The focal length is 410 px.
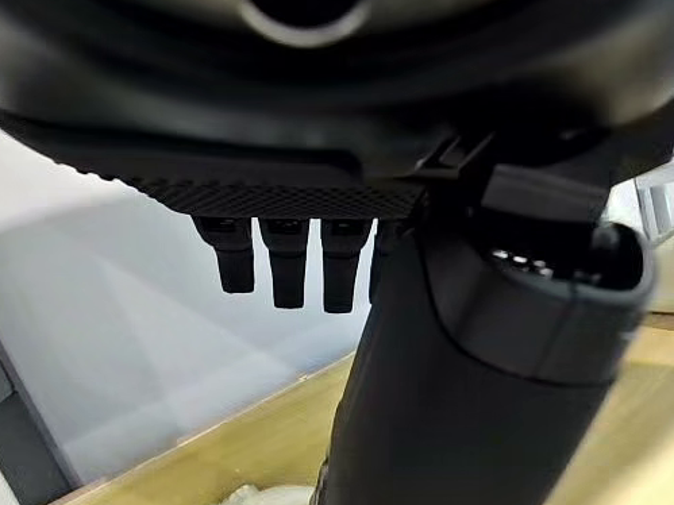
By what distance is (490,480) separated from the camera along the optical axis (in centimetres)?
5.8

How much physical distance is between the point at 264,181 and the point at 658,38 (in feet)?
0.166

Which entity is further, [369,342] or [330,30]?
[369,342]

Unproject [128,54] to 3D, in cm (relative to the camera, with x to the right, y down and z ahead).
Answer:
(-2.3, -2.1, 4.6)

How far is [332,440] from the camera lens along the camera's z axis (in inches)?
3.10

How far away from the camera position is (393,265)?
6.4 cm

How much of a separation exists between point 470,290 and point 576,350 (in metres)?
0.014

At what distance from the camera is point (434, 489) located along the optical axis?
0.061m

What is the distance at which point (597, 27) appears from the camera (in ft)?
0.145

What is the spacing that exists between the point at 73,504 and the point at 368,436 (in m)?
0.219

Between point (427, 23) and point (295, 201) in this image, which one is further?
point (295, 201)

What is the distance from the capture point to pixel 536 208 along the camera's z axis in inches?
2.15

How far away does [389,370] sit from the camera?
0.204 feet

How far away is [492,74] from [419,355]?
0.036 metres

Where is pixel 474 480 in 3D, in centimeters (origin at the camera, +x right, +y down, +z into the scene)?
(2.0, 3.4, 5.9)

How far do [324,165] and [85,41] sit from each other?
0.099 ft

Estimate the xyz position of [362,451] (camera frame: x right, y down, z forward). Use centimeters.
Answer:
(0.5, 3.4, 6.8)

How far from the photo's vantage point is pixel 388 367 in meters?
0.062

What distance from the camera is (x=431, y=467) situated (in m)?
0.060
